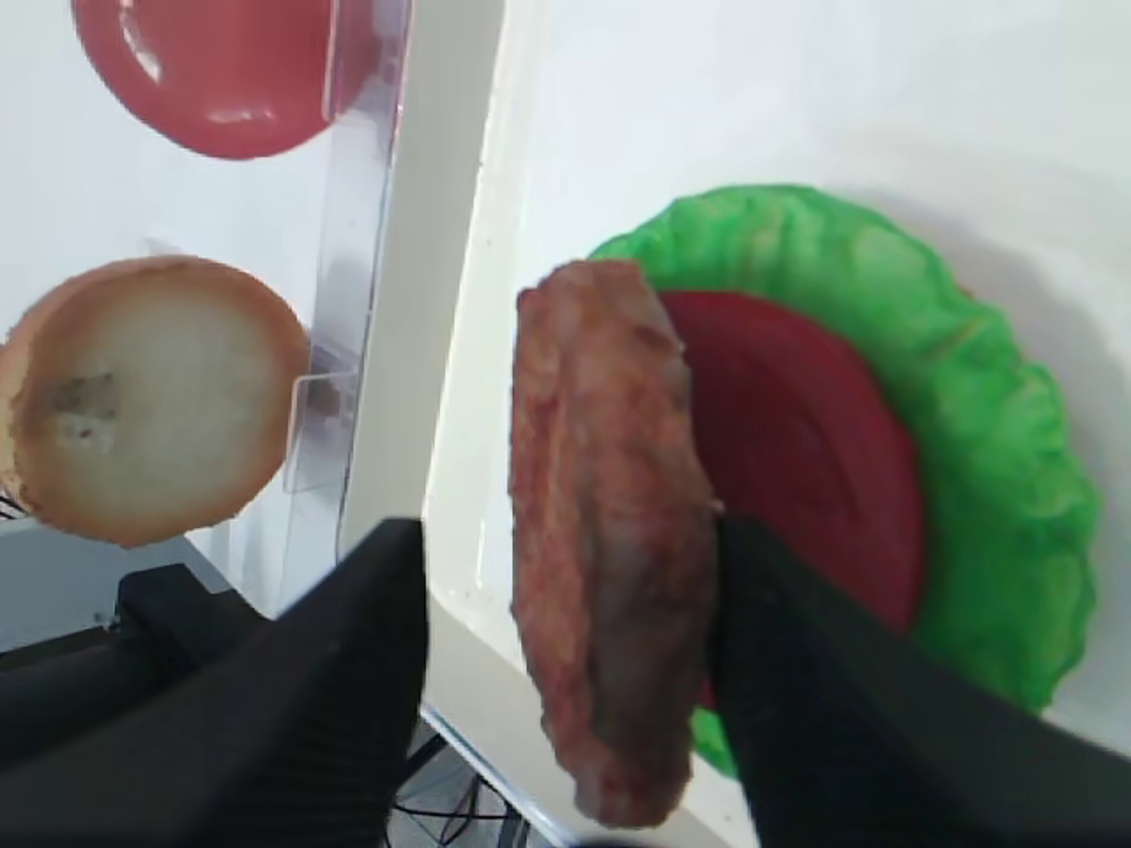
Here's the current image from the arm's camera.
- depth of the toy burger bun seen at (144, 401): 10.4 inches.
